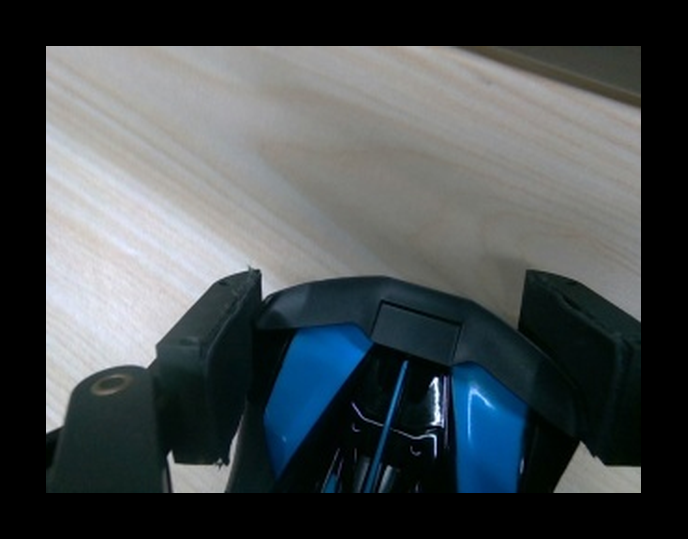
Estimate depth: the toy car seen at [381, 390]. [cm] 7.5 centimeters
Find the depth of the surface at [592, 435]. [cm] 6.6 centimeters
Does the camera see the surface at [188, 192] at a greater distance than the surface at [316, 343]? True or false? true
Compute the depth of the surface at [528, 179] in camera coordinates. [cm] 12.3 centimeters
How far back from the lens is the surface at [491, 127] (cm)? 12.7 centimeters
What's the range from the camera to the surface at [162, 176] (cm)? 13.5 centimeters
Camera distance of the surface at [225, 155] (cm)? 13.4 centimeters
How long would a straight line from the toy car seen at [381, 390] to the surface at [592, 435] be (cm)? 3.6 centimeters
